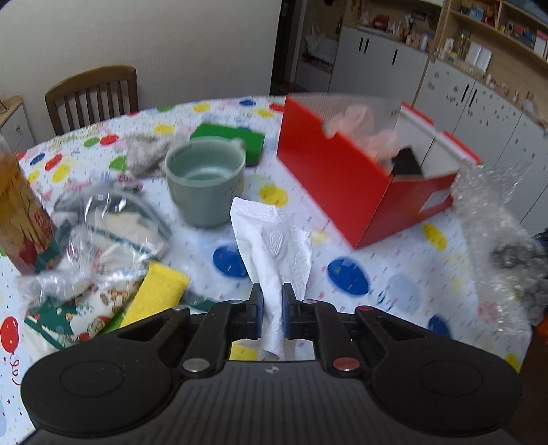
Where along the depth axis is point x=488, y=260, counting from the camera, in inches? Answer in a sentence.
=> Measured from the camera, point x=488, y=260 is 5.1 in away.
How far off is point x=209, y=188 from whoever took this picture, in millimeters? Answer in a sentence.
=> The range from the camera to point x=209, y=188 is 228 mm.
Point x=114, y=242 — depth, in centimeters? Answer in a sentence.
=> Seen from the camera, point x=114, y=242 lies at a depth of 22.1 cm.
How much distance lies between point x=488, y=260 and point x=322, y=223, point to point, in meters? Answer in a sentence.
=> Point x=488, y=260 and point x=322, y=223 are 0.200 m apart.
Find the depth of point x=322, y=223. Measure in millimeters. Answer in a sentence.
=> From where the picture was taken, point x=322, y=223 is about 306 mm away.
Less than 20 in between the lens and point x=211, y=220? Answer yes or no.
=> Yes
